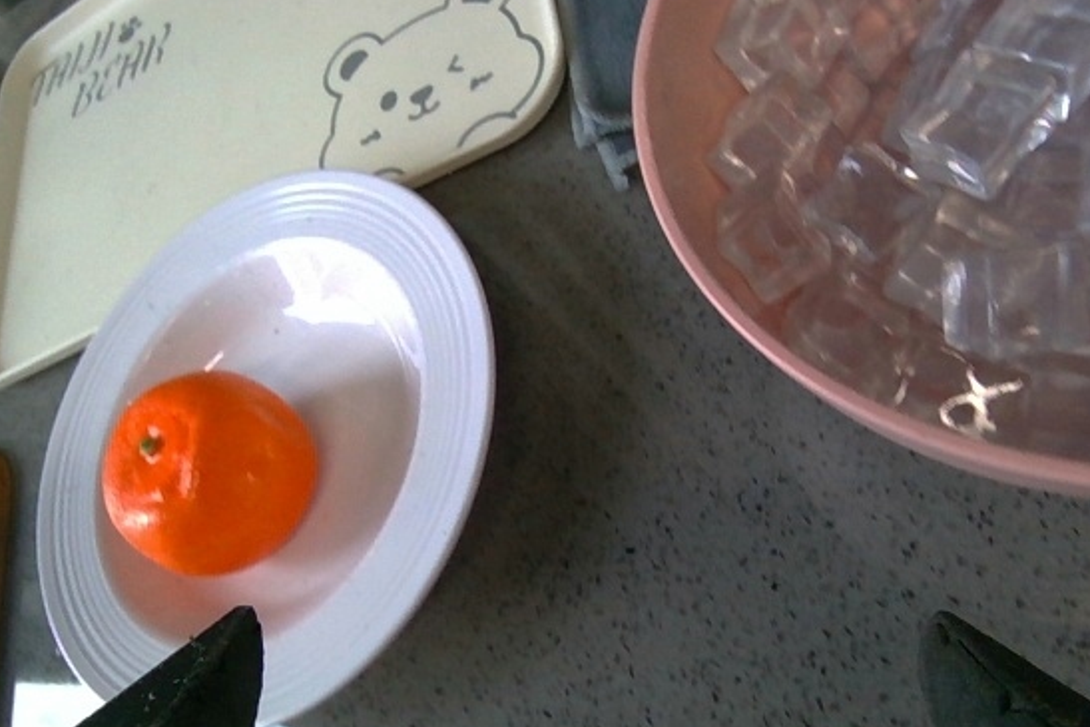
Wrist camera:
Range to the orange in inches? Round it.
around 10 in
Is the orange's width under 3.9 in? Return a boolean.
true
